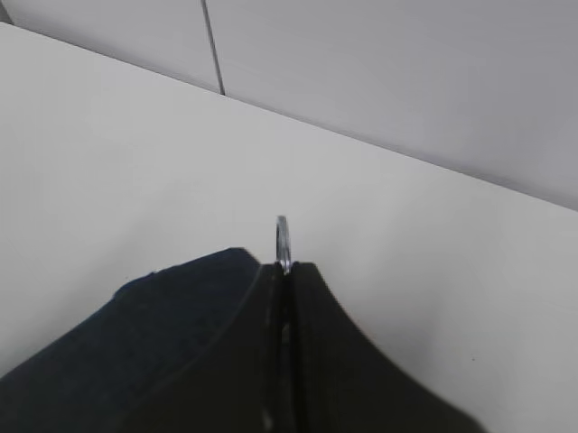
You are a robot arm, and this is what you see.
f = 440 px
The range from the camera to pixel column 83, row 71 is 548 mm.
Pixel column 345, row 337 is at a depth of 81 mm.
Pixel column 431, row 94 has a depth from the camera of 398 mm.
Pixel column 316, row 188 and pixel column 104, row 248 are 197 mm apart.
